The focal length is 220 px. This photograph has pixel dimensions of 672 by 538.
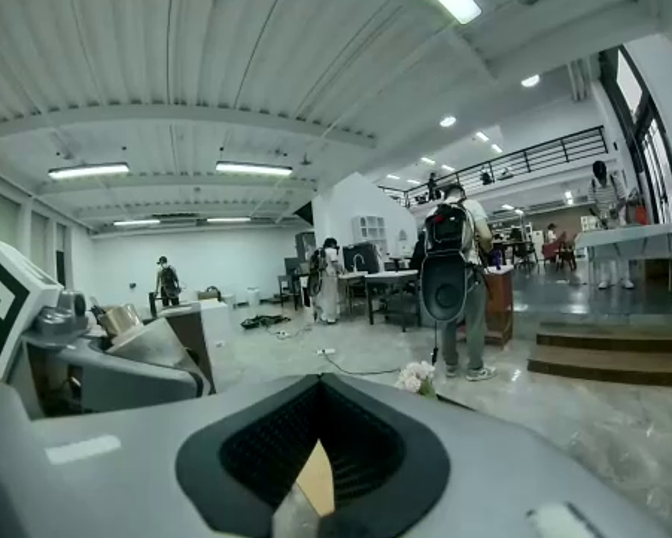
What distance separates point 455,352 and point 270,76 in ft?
9.51

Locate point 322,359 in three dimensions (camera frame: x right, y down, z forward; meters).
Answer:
(-0.132, 0.948, 2.251)

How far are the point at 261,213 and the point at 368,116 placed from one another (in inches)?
126.47

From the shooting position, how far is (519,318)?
1.95 meters

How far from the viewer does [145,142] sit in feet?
6.87

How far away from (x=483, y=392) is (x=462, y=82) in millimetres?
2868

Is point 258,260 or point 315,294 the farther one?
point 258,260

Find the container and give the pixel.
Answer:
[119,322]

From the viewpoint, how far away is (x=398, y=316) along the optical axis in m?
3.22

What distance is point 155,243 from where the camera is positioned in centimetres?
414.7

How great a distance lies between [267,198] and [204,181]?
1.53 metres

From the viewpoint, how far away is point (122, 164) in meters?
1.96

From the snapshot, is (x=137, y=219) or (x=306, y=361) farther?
(x=137, y=219)

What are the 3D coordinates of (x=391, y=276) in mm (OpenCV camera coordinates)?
(713, 97, 2880)

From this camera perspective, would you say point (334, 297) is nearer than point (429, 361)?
No

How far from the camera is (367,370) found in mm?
1929

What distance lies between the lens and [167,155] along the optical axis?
2.55 meters

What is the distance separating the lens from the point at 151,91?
137.0 cm
